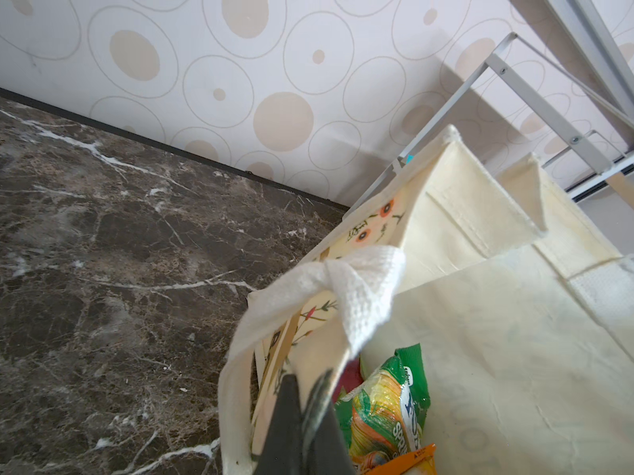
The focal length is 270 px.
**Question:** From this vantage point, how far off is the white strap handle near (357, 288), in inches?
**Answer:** 3.2 inches.

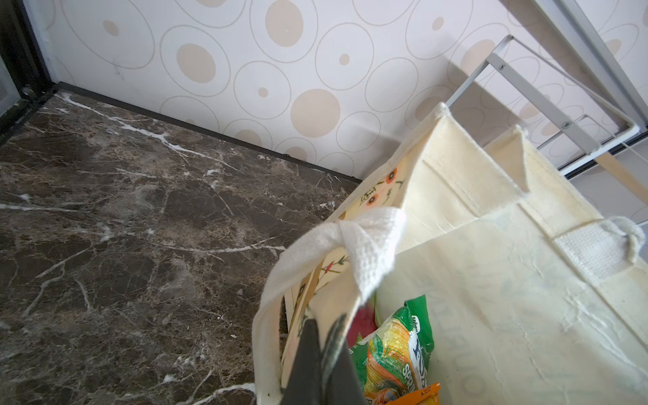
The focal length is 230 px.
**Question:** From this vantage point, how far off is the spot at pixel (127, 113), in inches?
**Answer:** 14.7 inches.

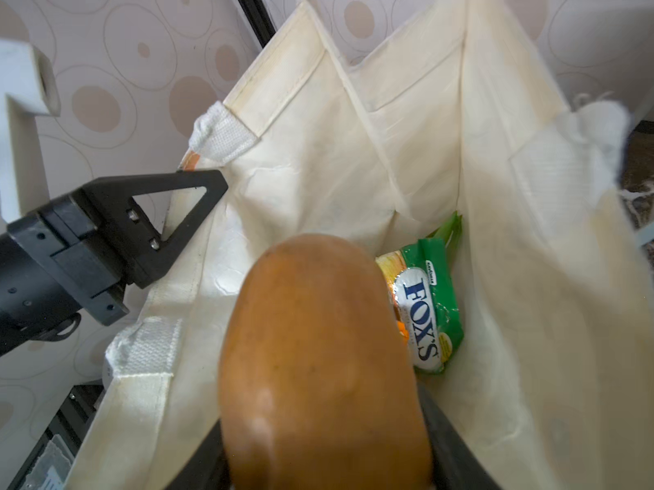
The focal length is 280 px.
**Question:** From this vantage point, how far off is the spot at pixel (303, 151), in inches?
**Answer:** 8.2 inches.

